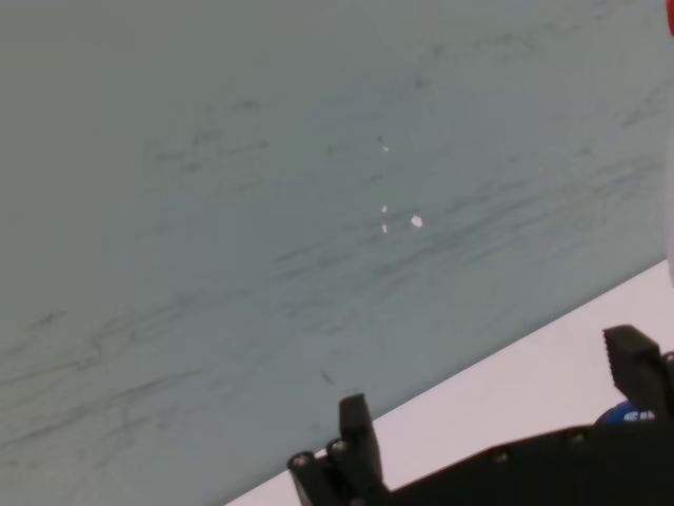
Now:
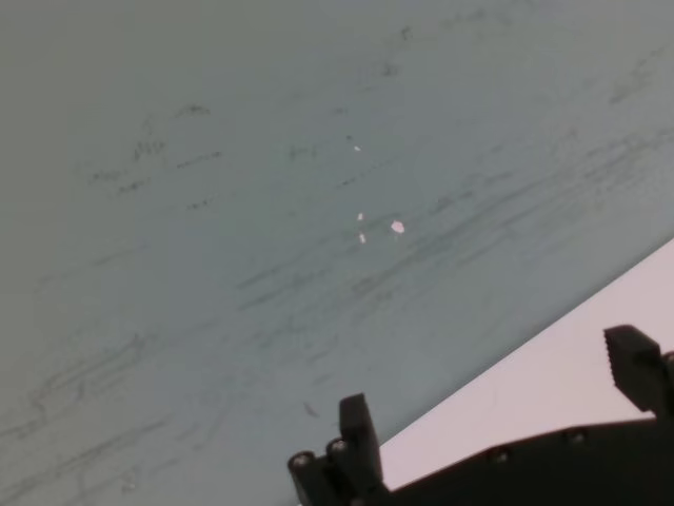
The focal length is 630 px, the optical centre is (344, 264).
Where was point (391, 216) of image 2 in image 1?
[411, 211]
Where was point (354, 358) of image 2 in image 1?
[367, 335]
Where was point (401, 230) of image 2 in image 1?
[420, 224]
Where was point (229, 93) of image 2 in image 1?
[278, 93]
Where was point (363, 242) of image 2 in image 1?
[385, 232]
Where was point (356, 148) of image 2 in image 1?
[384, 148]
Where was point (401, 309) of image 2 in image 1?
[413, 295]
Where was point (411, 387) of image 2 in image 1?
[415, 366]
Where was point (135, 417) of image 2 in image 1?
[175, 364]
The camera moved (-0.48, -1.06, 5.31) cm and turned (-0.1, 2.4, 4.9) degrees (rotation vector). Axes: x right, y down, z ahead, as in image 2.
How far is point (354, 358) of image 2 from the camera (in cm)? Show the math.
Same point in image 1: (367, 335)
Lens distortion: small
Without the rotation = (367, 335) rotated by (0.1, -2.4, -4.9) degrees = (347, 333)
Shift in y = 333 - 358 = -25 px
Pixels from centre = 333 - 264 = 69 px
Depth = (focal length · move down - pixels from centre · move ahead) / shift = (630 · (-1.06) - 69 · 5.31) / (-25) = (-667.8 - 366.39) / (-25) = -1034.19 / (-25) = 41.4 cm
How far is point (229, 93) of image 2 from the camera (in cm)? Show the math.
Same point in image 1: (278, 93)
Lens distortion: small
Without the rotation = (278, 93) rotated by (0.1, -2.4, -4.9) degrees = (237, 98)
Shift in x = 237 - 229 = 8 px, too small to triangulate
Depth by eye ≈ 35.9 cm
